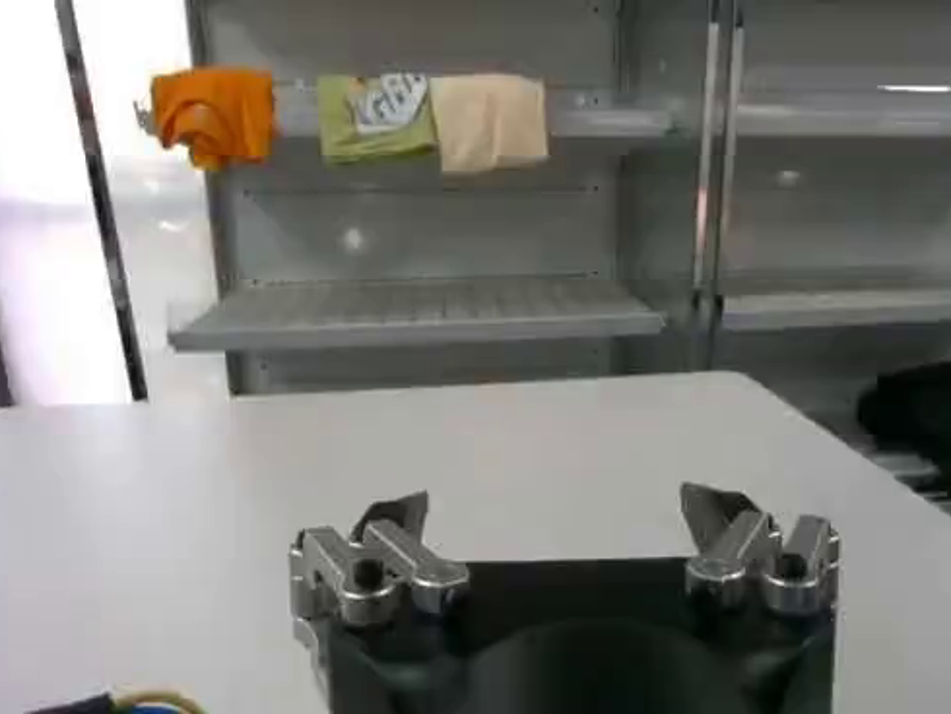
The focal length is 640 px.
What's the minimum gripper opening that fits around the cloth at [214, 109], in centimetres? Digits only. 18.4
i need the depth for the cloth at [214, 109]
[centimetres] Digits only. 99.7
